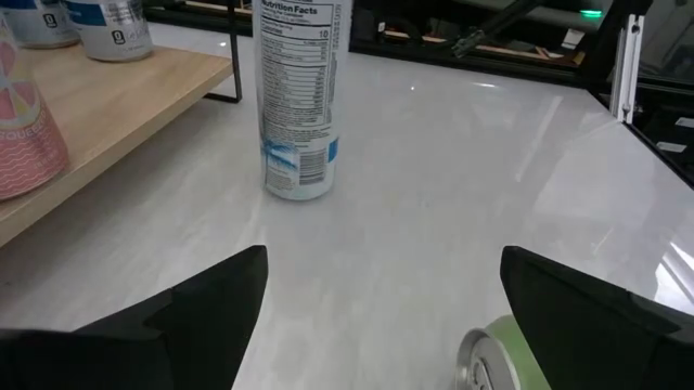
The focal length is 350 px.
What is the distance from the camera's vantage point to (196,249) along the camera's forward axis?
21.9 cm

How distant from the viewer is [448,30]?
30.33 inches

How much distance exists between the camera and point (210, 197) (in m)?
0.258

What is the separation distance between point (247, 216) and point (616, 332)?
0.219 meters

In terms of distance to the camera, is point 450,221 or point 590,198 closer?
point 450,221

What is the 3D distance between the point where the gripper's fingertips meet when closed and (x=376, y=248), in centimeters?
12.9

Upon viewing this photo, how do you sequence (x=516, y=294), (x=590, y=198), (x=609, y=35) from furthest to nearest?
(x=609, y=35) > (x=590, y=198) > (x=516, y=294)

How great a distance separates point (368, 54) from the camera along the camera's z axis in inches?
21.49

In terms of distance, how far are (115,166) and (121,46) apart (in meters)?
0.114

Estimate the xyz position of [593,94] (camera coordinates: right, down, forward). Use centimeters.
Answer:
(37.2, -15.9, 53.0)

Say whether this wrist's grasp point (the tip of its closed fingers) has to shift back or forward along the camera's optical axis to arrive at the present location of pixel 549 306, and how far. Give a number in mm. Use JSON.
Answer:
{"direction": "back", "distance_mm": 26}

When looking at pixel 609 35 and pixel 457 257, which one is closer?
pixel 457 257

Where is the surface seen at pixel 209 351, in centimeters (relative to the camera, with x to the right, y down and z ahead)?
(-2.9, 3.2, 7.2)

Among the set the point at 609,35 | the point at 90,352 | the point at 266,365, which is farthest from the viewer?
the point at 609,35

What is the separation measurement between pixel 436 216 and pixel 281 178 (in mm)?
121

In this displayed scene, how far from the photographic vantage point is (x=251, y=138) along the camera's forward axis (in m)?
0.327

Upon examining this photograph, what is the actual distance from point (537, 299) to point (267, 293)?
0.150 m

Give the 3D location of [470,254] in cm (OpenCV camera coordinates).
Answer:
(8.4, 3.8, 24.4)

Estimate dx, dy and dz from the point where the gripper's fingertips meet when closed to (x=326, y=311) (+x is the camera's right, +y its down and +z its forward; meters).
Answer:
(-0.023, 0.044, 0.087)

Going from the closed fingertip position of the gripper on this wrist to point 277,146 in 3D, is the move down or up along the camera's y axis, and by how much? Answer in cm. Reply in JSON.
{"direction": "up", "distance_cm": 5.4}

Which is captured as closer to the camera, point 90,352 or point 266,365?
point 90,352

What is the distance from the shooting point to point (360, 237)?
0.244 meters

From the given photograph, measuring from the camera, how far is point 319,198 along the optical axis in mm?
272

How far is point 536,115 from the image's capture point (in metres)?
0.445

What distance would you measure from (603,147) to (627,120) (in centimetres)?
11.1

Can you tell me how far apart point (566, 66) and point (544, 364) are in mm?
614

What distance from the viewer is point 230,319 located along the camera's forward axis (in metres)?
0.081
